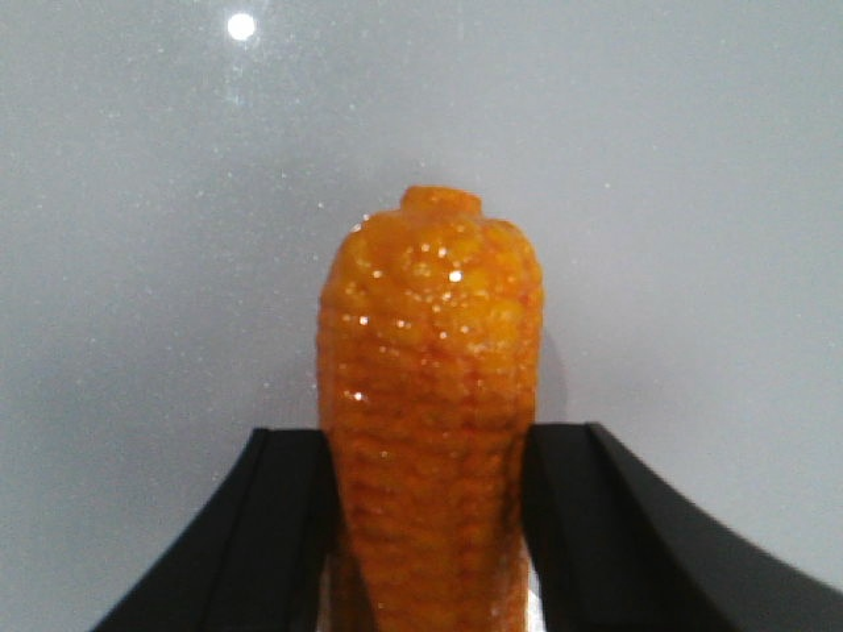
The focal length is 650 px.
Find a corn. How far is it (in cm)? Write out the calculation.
Location: (428, 336)
Opposite edges: (320, 409), (534, 409)
Apparent size = 534 - 320 = 214 px
Real size ≈ 3.7 cm
Depth = focal length × real size / apparent size = 650 × 3.7 / 214 = 11.2 cm
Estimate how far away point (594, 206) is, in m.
0.162
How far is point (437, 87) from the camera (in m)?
0.164
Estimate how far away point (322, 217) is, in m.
0.161
